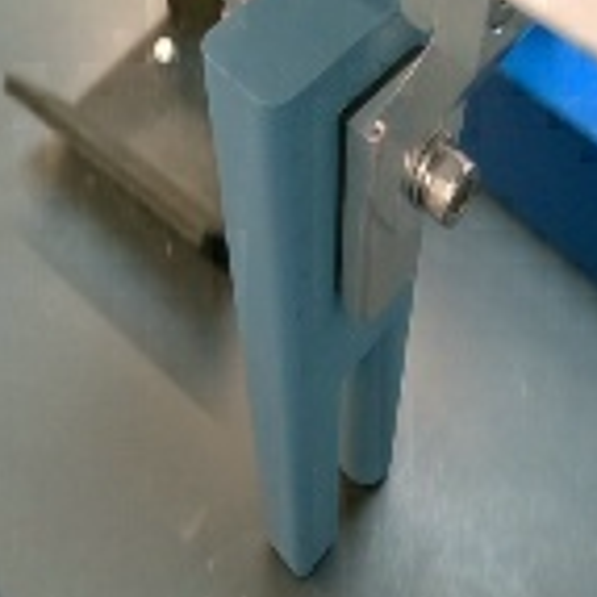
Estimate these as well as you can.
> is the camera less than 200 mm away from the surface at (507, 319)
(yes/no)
no
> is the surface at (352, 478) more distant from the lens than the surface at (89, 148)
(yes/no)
no
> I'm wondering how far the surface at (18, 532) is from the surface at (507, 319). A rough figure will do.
I get 201 mm.
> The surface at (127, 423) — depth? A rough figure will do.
It's about 253 mm away.
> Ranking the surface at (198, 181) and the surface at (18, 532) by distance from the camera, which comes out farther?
The surface at (198, 181) is further away.
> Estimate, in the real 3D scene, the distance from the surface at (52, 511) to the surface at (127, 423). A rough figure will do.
The distance is about 37 mm.
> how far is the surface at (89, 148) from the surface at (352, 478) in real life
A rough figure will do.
Straight line: 148 mm.
